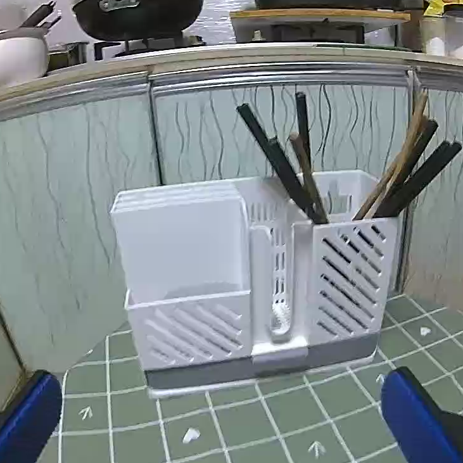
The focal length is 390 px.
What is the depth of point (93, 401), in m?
0.360
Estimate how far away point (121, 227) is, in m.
0.305
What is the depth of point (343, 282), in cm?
32.8
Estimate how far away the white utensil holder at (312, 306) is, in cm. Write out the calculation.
Actual span ≈ 18.4 cm
Edge pixels: (245, 179), (282, 371)
Span in the image = √((282 - 245)² + (371 - 179)²) = 196 px
Distance from the camera = focal length · actual span / span in the image = 390 · 18.4 / 196 = 36.6 cm
